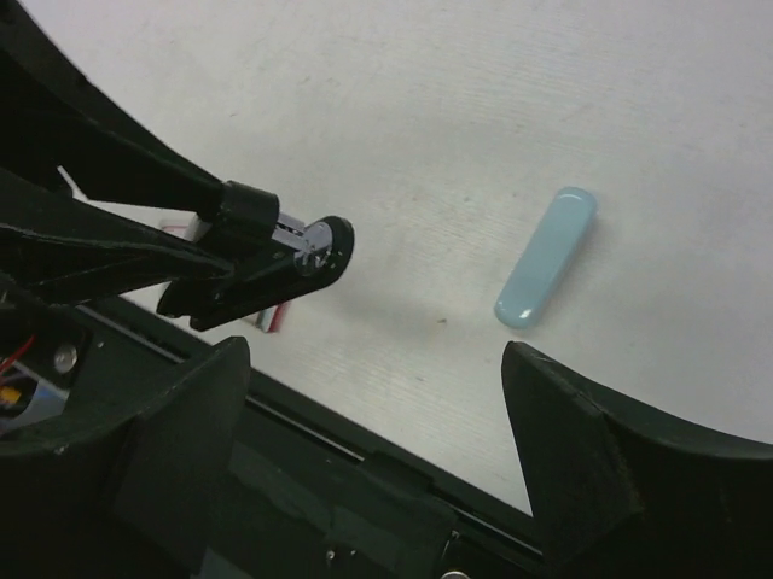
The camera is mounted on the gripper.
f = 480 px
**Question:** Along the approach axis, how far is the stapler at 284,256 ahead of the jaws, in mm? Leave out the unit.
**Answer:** 71

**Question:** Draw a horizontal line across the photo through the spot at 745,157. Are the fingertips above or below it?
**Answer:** below

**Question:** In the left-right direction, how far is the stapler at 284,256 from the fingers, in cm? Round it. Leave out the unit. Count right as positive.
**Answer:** -4

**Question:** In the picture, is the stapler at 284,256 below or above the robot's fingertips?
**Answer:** above

